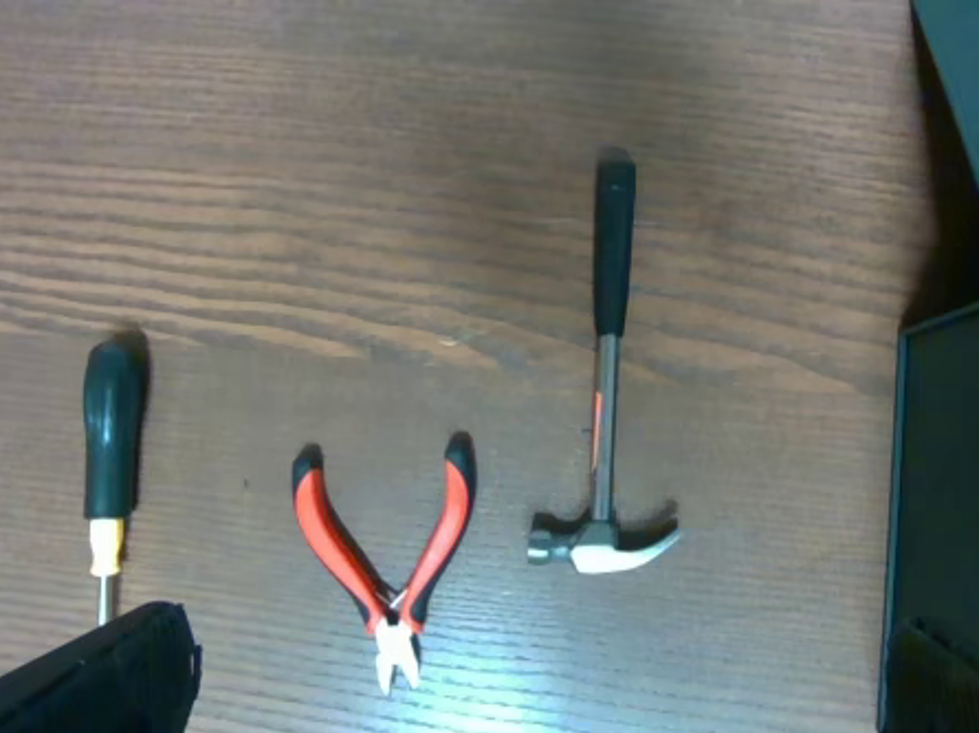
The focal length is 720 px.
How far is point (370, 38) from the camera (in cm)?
33.4
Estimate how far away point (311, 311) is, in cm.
32.4
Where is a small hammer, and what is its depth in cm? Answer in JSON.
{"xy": [586, 540], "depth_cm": 30.4}
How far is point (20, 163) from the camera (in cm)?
32.9
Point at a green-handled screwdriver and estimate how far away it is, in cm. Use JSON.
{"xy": [115, 373], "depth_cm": 30.3}
